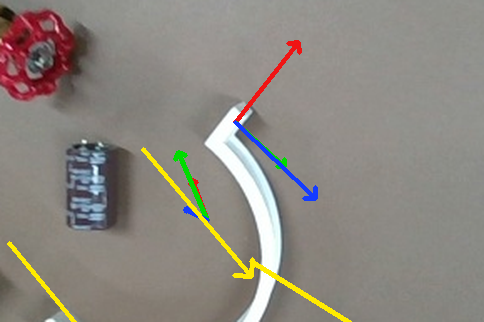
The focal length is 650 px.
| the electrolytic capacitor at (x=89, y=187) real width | 2.7 cm. |
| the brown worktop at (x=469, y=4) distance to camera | 32.1 cm. |
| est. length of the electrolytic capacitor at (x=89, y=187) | 4.9 cm. |
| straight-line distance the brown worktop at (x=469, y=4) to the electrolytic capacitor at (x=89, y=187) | 22.2 cm. |
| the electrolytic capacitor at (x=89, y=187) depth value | 36.5 cm. |
